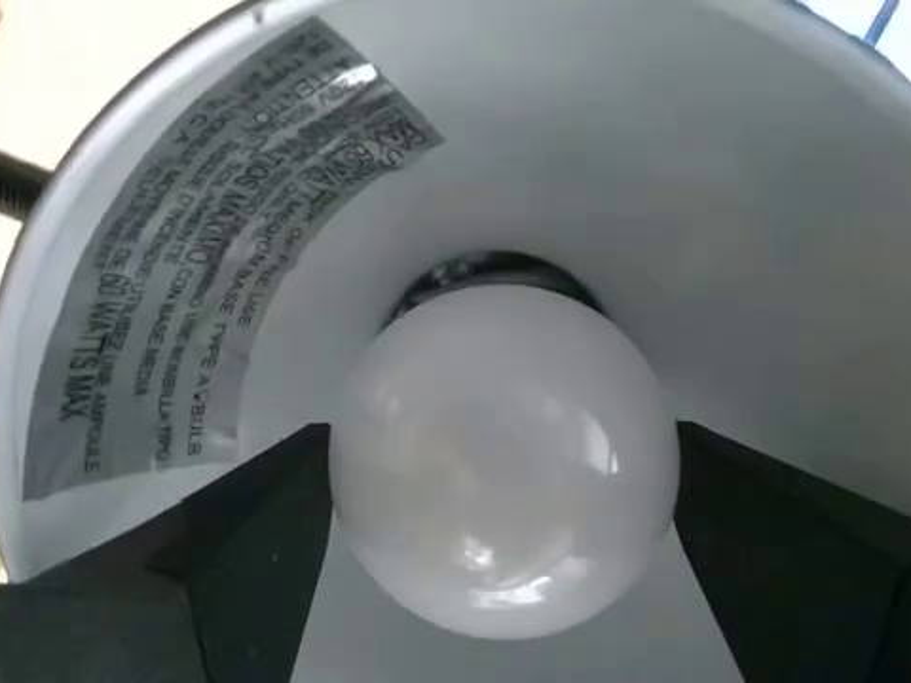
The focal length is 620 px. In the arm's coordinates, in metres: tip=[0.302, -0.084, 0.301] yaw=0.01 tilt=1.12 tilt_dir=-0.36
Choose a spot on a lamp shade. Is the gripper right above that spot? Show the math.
Lamp shade: pixel (150, 306)
Spot straight below the gripper: left of the image
Error right in the image ≈ -0.025 m (measured in the arm's xy plane; from this camera angle, the point appears right of the landing spot)
Error up in the image ≈ 0.032 m
Image right, in the arm's axes = (cos(yaw), sin(yaw)) = (cos(0.01), sin(0.01)) = (1.000, 0.010)
Image up, in the arm's axes = (-sin(yaw), cos(yaw)) = (-0.010, 1.000)
Move = error right × image right + error up × image up = -0.025 × (1.000, 0.010) + 0.032 × (-0.010, 1.000) = (-0.025, 0.032) m
New position = tip + move = (0.302, -0.084) + (-0.025, 0.032) = (0.277, -0.052) m
Length of the move = √((-0.025)² + 0.032²) = 0.041 m
Lined up (within 0.02 m)? 0.041 ≥ 0.02, so no
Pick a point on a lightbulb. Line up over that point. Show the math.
Lightbulb: pixel (501, 465)
Spot straight below the gripper: left of the image
Error right in the image ≈ -0.014 m (measured in the arm's xy plane; from this camera angle, the point appears right of the landing spot)
Error up in the image ≈ 0.013 m
Image right, in the arm's axes = (cos(yaw), sin(yaw)) = (cos(0.01), sin(0.01)) = (1.000, 0.010)
Image up, in the arm's axes = (-sin(yaw), cos(yaw)) = (-0.010, 1.000)
Move = error right × image right + error up × image up = -0.014 × (1.000, 0.010) + 0.013 × (-0.010, 1.000) = (-0.014, 0.013) m
New position = tip + move = (0.302, -0.084) + (-0.014, 0.013) = (0.288, -0.071) m
Length of the move = √((-0.014)² + 0.013²) = 0.019 m
Lined up before moving (within 0.02 m)? 0.019 < 0.02, so yes
